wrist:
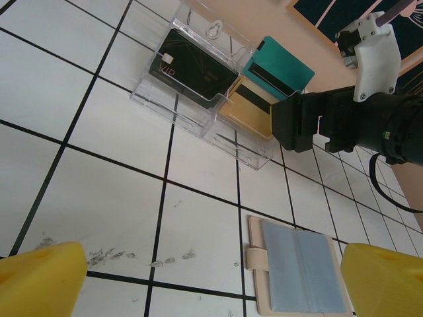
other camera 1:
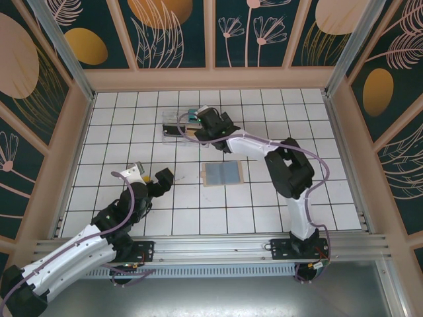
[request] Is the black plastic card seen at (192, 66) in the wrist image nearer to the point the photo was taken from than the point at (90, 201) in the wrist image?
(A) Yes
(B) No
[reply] B
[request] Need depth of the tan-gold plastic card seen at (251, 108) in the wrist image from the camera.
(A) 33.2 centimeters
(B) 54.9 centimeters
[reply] A
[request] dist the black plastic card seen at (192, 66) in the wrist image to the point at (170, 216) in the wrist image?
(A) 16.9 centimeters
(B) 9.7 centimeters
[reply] A
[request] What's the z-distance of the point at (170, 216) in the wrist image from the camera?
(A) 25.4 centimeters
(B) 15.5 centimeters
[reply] A
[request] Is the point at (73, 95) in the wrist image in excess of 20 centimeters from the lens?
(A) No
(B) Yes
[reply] B
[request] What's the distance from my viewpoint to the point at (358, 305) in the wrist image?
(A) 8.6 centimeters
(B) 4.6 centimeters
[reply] A
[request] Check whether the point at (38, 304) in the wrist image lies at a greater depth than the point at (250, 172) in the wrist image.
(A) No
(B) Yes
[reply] A
